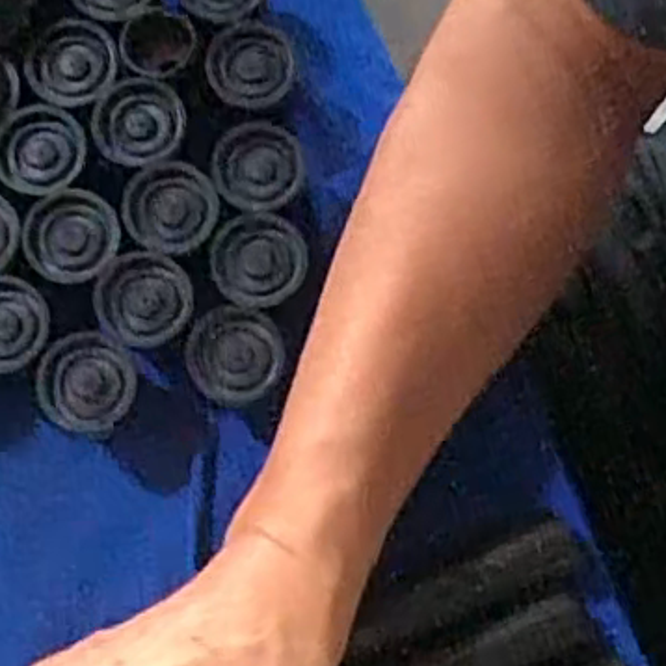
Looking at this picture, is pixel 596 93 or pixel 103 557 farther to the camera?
pixel 103 557

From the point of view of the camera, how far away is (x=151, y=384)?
14.51 inches

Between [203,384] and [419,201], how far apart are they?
10.0 cm

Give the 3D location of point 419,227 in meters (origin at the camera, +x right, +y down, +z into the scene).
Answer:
(0.029, -0.035, 0.345)

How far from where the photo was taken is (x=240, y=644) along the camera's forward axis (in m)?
0.286

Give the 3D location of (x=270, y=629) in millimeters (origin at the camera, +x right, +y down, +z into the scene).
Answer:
(-17, 83, 291)

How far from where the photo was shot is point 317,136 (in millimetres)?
387

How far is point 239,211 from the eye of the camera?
1.249 feet

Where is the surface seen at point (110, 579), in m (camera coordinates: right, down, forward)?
(-0.083, 0.092, 0.386)

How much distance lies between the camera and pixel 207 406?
0.372m

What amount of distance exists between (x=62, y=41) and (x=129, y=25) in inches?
1.02

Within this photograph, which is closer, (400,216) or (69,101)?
(400,216)

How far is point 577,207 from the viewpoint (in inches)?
14.70

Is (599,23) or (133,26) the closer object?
(599,23)

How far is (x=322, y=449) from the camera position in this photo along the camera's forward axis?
0.327 meters

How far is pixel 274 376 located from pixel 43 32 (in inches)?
6.06

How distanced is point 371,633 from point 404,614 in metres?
0.014

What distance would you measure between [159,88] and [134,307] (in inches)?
3.26

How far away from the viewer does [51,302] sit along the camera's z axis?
371 millimetres

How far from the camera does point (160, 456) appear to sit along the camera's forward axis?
0.378 m

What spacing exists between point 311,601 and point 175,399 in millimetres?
101
